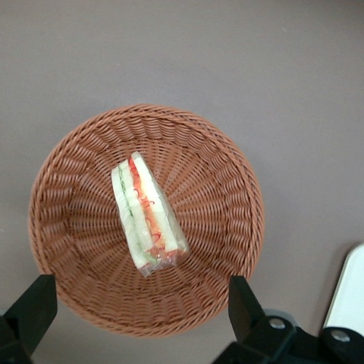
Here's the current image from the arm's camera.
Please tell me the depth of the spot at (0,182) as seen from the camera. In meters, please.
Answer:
0.400 m.
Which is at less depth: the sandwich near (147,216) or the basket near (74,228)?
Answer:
The sandwich.
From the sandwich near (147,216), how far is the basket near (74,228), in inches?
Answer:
5.7 in.
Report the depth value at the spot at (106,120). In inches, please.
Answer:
13.6 in.
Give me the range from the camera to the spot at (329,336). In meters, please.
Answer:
0.097 m.
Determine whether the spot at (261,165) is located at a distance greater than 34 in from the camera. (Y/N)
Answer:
N.
